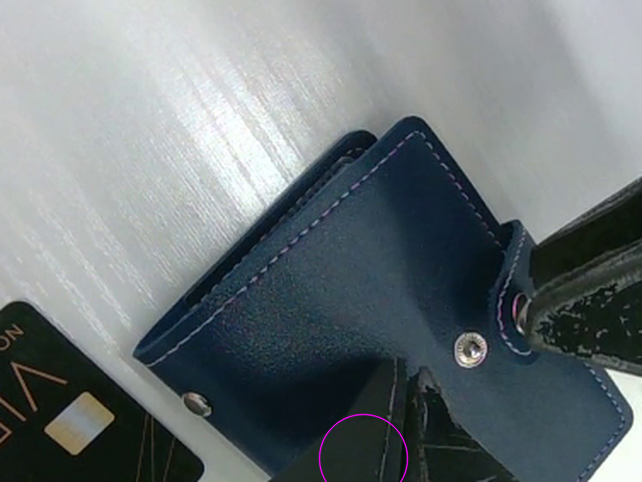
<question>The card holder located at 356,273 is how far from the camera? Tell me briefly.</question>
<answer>About 14.8cm from the camera.</answer>
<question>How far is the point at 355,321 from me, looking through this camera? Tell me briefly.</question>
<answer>I'd estimate 14.8cm.</answer>
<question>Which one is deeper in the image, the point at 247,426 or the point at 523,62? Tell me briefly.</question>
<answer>The point at 523,62 sits farther back.</answer>
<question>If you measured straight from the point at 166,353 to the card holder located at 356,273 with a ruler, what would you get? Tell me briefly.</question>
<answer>The distance is about 4.3cm.</answer>
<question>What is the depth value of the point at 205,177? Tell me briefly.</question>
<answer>It's roughly 14.8cm from the lens.</answer>
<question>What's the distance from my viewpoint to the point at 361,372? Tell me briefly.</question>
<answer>The point at 361,372 sits about 14.8cm away.</answer>
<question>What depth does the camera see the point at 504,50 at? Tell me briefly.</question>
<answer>17.6cm, roughly.</answer>
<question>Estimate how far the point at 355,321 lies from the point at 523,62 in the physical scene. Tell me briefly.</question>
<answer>That's roughly 8.6cm.</answer>
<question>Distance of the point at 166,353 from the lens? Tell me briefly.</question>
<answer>Roughly 13.5cm from the viewpoint.</answer>
